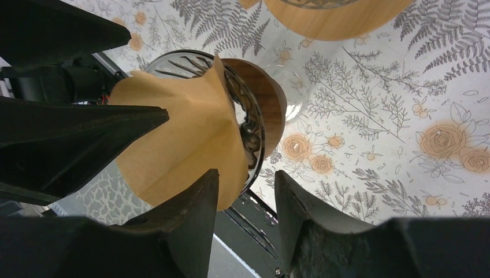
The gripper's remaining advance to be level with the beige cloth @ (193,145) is 23 mm.
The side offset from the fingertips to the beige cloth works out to 35 mm to the left.
